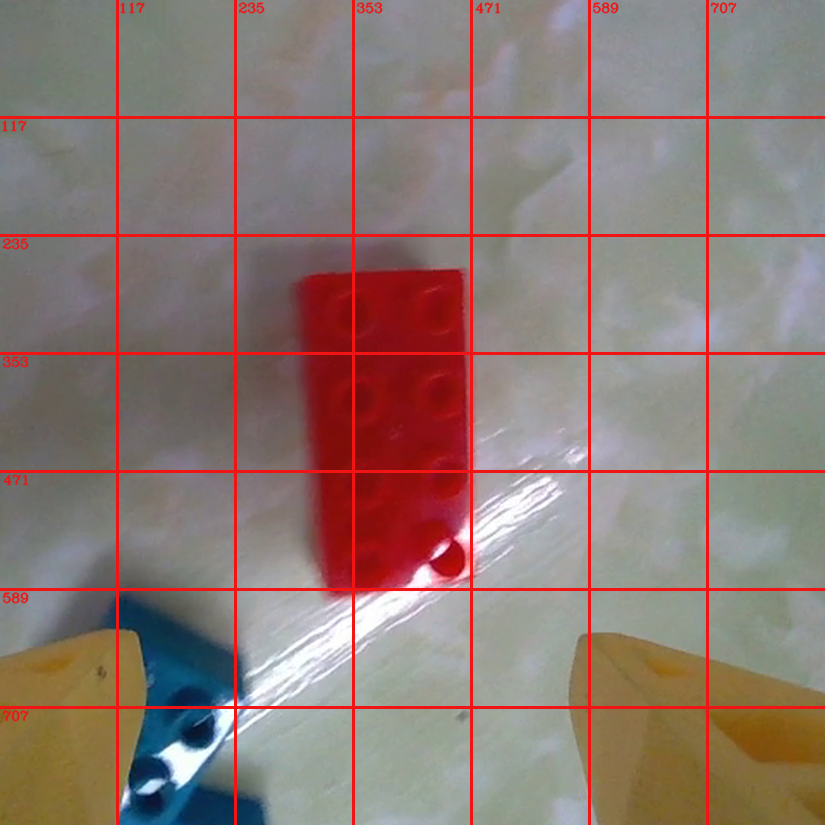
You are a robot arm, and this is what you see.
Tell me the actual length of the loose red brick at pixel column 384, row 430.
Approximately 6.2 centimetres
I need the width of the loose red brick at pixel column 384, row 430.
Approximately 3.2 centimetres
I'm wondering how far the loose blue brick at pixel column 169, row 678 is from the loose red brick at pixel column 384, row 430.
Approximately 6.4 centimetres
